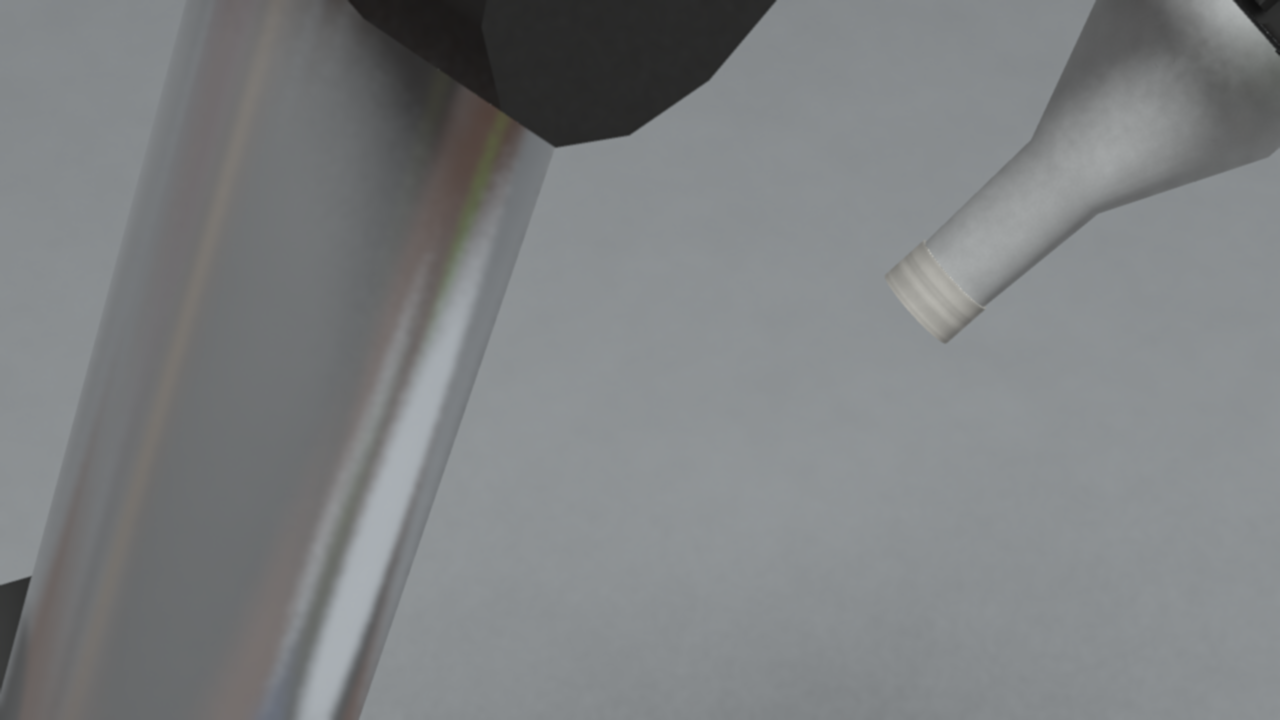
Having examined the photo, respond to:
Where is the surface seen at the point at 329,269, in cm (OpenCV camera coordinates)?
(-5.8, -1.7, 52.6)

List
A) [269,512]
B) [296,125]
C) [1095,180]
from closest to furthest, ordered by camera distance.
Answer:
1. [296,125]
2. [269,512]
3. [1095,180]

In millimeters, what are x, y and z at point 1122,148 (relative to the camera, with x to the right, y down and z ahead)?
(149, -65, 876)

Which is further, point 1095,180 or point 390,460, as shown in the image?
point 1095,180

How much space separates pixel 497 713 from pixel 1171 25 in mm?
1135

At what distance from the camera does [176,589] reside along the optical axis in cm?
56.1

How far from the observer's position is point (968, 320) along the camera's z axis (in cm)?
91.0

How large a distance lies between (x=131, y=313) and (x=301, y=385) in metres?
0.039

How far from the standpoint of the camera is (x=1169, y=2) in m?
0.859

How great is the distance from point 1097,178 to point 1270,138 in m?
0.054

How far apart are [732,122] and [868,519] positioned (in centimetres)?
43.7

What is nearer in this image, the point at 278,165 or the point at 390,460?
the point at 278,165

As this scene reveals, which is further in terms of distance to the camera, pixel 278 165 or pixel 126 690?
pixel 126 690

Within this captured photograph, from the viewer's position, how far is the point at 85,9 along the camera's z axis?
7.875 ft

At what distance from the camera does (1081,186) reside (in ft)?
2.911

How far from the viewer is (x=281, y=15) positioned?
508 millimetres

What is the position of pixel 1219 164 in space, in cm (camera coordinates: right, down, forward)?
(18.0, -6.1, 88.0)

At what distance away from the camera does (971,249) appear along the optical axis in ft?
2.946

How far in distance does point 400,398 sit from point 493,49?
0.096 metres

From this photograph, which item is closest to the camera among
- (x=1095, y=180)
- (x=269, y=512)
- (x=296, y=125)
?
(x=296, y=125)

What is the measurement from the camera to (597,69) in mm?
504

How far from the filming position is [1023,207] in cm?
89.2

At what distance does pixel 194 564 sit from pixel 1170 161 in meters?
0.418
